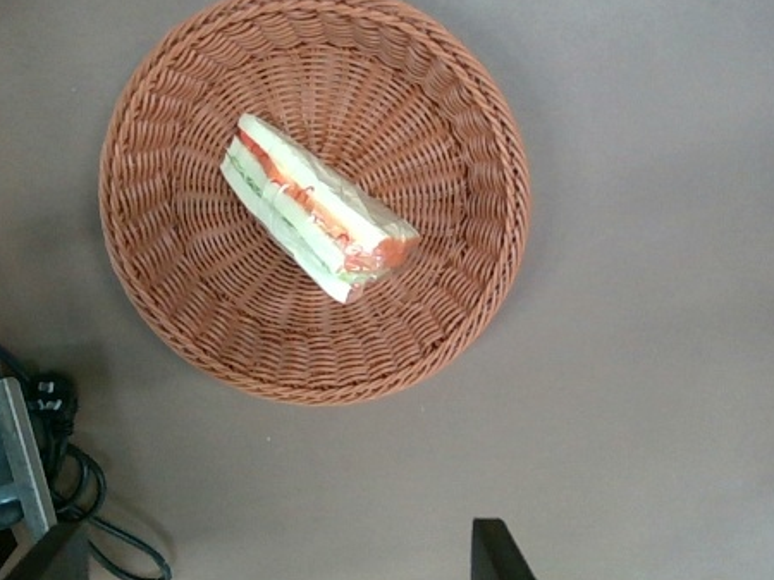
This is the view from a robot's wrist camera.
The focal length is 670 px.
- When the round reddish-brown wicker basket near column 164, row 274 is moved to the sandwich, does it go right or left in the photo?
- right
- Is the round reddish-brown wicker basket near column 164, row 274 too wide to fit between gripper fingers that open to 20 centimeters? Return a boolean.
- true
